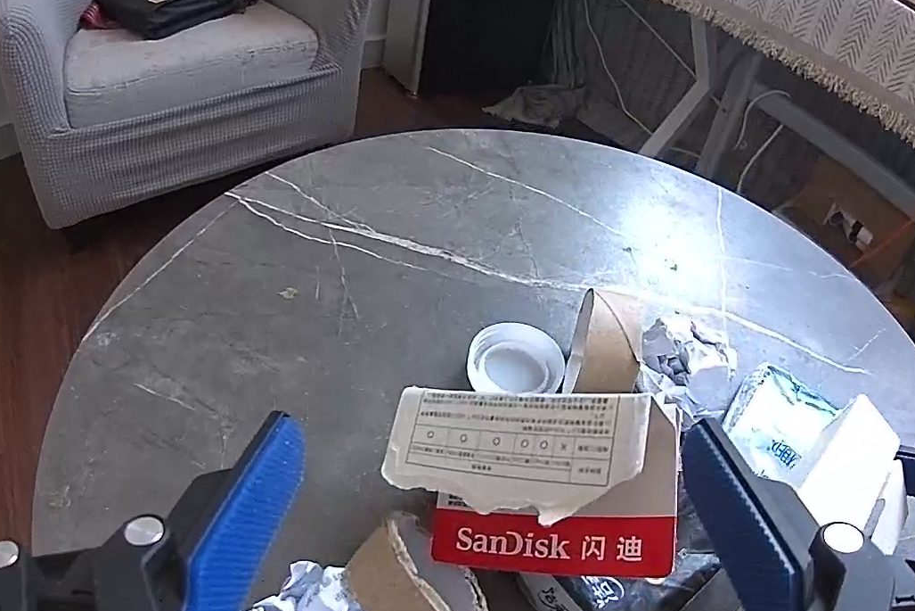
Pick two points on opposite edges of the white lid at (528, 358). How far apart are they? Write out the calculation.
Actual size ≈ 4.3 cm
Endpoints: (467, 358), (564, 358)
Size in the image = 564 − 467 = 97 px
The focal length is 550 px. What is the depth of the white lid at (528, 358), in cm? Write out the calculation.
Depth = focal length × actual size / size in the image = 550 × 4.3 / 97 = 24.4 cm
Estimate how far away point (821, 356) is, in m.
0.273
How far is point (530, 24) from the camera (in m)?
1.599
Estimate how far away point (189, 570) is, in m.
0.064
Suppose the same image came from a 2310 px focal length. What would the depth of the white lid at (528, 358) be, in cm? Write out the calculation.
Depth = focal length × actual size / size in the image = 2310 × 4.3 / 97 = 102.4 cm
